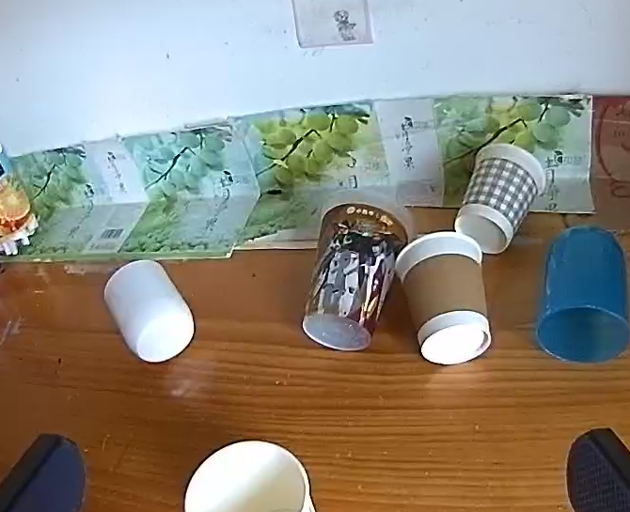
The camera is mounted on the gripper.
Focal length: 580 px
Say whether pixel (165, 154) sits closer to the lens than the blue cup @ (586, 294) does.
Nope
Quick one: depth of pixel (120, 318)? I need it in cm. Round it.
Depth: 49 centimeters.
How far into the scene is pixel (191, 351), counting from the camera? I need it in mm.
The depth is 503 millimeters.
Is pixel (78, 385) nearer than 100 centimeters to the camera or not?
Yep
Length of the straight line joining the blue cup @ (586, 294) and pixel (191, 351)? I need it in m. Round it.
They're about 0.33 meters apart.
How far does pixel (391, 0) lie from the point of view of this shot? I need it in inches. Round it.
19 inches.
